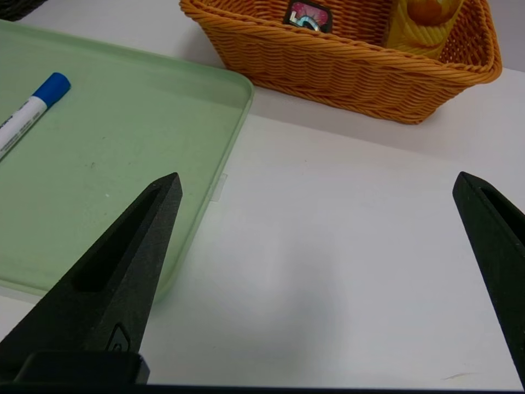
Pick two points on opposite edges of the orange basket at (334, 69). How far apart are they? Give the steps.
Real size ≈ 26.1 cm
Opposite edges: (223, 61), (500, 61)
Apparent size = 500 - 223 = 277 px
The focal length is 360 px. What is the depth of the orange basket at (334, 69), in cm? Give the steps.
Distance from the camera = focal length × real size / apparent size = 360 × 26.1 / 277 = 33.9 cm
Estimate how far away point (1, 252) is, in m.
0.245
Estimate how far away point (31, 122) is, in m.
0.310
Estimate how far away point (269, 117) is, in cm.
36.2
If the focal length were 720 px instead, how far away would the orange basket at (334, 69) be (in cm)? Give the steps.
Distance from the camera = focal length × real size / apparent size = 720 × 26.1 / 277 = 67.8 cm
